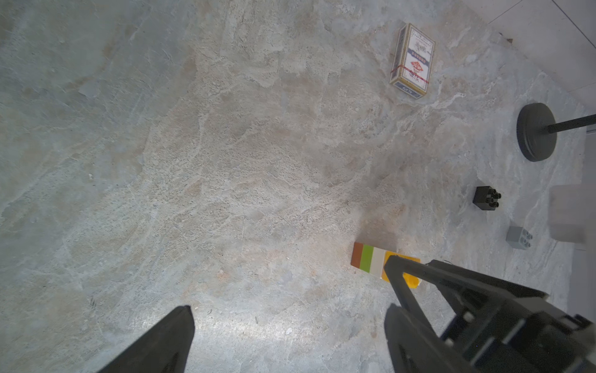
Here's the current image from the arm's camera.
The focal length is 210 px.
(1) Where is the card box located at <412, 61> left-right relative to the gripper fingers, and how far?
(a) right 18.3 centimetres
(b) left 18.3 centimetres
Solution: a
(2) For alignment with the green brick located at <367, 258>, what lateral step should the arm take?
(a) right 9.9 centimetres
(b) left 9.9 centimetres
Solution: a
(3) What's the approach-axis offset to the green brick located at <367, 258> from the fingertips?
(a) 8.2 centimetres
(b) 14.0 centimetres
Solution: b
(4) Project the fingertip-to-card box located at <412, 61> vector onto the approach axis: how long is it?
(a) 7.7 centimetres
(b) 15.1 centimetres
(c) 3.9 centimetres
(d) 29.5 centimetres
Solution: d
